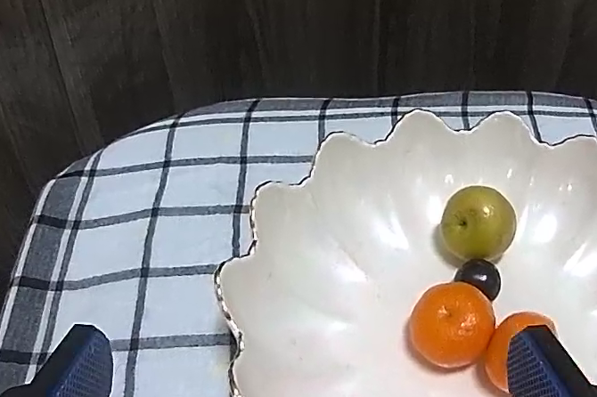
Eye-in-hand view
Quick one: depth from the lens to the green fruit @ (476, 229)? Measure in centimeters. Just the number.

31.6

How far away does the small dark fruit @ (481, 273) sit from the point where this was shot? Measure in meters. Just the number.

0.305

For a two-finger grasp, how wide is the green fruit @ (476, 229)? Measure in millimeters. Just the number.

48

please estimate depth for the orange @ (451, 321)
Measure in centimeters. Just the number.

27.1

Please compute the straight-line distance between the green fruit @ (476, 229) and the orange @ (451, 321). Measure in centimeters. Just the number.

6.9

